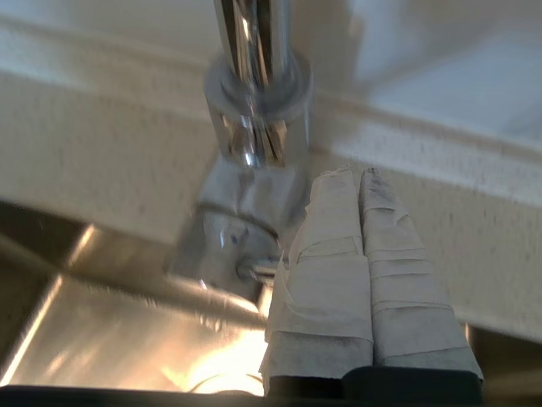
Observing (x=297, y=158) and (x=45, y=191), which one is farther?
(x=45, y=191)

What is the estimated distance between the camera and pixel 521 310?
0.635 ft

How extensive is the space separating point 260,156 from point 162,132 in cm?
11.8

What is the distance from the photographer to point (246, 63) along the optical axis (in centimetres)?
11.5

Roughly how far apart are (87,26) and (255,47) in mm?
150

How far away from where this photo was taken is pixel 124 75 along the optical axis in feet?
0.78

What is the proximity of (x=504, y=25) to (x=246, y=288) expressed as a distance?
138 mm

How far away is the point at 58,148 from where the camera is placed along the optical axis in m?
0.25

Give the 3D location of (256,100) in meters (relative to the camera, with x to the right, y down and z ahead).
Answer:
(-0.004, -0.033, 0.127)

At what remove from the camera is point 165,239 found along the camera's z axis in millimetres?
229

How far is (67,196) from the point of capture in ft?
0.79

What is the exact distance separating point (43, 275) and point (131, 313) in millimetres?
92

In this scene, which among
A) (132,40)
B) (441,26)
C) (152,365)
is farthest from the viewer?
(152,365)

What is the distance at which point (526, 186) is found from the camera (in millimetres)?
198

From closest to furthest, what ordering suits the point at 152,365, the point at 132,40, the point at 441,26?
the point at 441,26
the point at 132,40
the point at 152,365

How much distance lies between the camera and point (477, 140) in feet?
0.60

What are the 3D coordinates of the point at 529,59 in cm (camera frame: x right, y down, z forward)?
(10.2, -5.7, 14.0)

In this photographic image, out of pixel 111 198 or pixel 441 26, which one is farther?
pixel 111 198

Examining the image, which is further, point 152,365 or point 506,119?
point 152,365

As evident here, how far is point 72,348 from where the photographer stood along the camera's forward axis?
413 mm

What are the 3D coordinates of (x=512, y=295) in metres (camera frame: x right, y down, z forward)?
(0.132, 0.050, 0.196)

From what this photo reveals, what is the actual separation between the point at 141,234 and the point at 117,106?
85 mm

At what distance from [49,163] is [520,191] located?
0.28m
